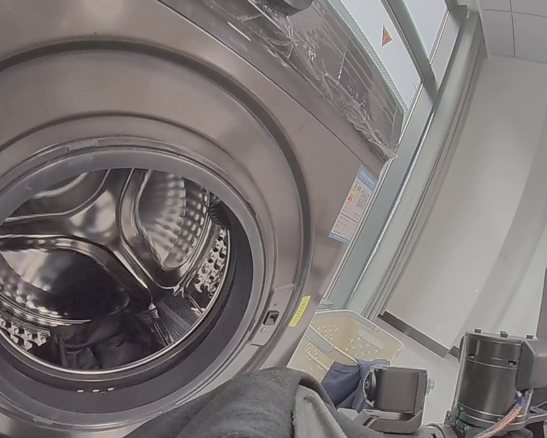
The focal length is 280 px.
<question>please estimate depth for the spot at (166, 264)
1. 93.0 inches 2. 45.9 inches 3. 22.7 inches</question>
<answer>3</answer>
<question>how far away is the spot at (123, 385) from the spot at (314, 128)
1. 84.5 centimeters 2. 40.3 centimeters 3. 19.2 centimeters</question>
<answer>2</answer>
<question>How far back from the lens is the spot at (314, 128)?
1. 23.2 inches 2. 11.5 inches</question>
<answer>2</answer>
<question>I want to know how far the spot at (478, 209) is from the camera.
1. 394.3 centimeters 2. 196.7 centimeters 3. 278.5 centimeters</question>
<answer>2</answer>
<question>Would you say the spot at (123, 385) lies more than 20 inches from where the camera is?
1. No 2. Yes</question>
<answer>1</answer>
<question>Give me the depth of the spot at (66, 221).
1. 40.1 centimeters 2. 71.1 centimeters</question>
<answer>1</answer>
